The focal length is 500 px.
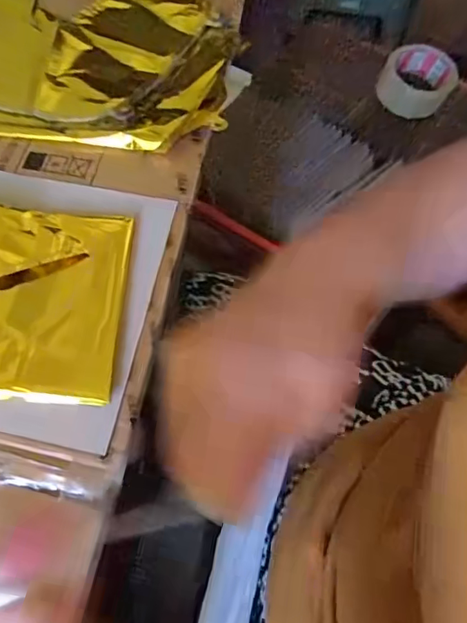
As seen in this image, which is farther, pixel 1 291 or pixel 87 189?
pixel 87 189

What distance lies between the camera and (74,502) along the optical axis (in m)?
0.274

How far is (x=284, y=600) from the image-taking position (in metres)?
0.363

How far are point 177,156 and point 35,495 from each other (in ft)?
0.885

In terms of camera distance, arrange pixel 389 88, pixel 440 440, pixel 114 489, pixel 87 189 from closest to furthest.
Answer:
pixel 440 440, pixel 114 489, pixel 87 189, pixel 389 88

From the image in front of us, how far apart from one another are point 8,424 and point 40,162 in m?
0.213

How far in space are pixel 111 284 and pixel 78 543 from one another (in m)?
0.159

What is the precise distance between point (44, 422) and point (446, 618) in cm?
21.7

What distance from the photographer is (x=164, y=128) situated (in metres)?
0.399

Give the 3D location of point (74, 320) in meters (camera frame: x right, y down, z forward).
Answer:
(-0.105, 0.006, 0.313)

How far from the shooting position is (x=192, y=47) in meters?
0.458

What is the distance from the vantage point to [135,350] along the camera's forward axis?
1.040 ft

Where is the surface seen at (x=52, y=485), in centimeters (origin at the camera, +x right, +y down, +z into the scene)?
(-10.6, 10.0, 27.7)

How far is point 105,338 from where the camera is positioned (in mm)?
313

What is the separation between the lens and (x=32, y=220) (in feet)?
1.123

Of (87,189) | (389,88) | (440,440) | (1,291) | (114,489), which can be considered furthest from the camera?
(389,88)

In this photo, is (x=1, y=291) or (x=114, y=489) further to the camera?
(x=1, y=291)

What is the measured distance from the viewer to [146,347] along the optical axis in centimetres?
31.9

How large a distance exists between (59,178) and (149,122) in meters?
0.088

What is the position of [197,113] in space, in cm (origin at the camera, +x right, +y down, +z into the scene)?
(-3.3, -16.4, 40.7)

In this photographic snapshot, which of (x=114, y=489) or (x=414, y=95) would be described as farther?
(x=414, y=95)

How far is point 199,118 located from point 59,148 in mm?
117

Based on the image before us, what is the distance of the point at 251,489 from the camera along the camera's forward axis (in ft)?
0.597
